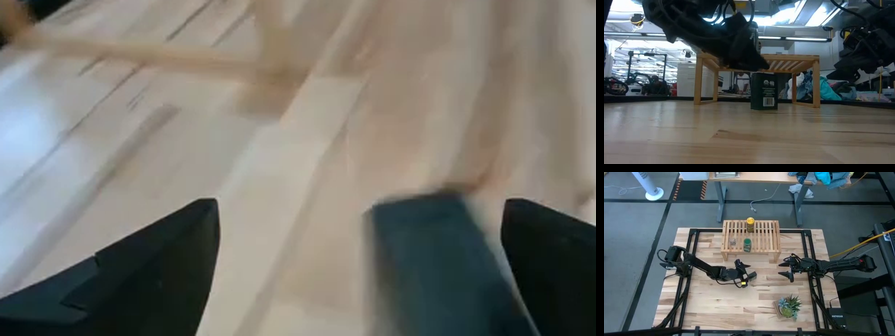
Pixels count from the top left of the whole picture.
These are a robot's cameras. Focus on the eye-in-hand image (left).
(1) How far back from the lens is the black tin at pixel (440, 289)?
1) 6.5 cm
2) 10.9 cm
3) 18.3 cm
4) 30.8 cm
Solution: 2) 10.9 cm
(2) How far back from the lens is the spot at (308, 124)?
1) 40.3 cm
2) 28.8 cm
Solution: 2) 28.8 cm
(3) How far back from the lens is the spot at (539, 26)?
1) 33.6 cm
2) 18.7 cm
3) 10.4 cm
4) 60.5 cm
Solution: 1) 33.6 cm
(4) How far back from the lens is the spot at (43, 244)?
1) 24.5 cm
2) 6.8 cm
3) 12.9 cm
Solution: 1) 24.5 cm
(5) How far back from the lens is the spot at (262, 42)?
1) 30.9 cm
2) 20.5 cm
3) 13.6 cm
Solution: 1) 30.9 cm
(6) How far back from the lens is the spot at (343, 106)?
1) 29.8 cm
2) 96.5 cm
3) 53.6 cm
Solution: 1) 29.8 cm
